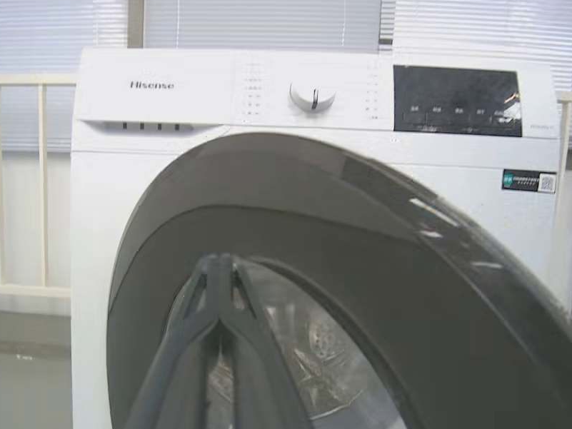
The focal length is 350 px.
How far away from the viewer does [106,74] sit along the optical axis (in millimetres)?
382

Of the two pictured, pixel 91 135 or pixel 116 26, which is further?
pixel 116 26

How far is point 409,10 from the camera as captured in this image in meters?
1.040

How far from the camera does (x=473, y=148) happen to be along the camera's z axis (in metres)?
0.423

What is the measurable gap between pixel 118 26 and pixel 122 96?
770mm

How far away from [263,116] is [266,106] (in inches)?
0.47

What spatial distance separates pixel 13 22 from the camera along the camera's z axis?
927 millimetres

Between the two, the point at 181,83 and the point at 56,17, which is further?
the point at 56,17

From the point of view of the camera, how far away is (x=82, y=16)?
942mm

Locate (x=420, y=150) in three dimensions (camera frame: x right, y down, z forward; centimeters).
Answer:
(14.9, -7.2, 41.8)

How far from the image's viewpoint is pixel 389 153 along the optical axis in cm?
41.4

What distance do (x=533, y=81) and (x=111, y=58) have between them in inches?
19.11

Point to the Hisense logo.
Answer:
(153, 86)

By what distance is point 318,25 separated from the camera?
100.3 cm

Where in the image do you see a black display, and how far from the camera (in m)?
(456, 101), 0.421 m

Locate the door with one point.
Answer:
(416, 275)

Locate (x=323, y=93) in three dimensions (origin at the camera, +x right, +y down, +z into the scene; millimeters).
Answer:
(41, -133, 398)

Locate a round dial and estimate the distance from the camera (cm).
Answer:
(313, 96), 39.4 cm

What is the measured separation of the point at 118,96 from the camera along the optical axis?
1.256 feet

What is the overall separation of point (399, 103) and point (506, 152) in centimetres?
13.0
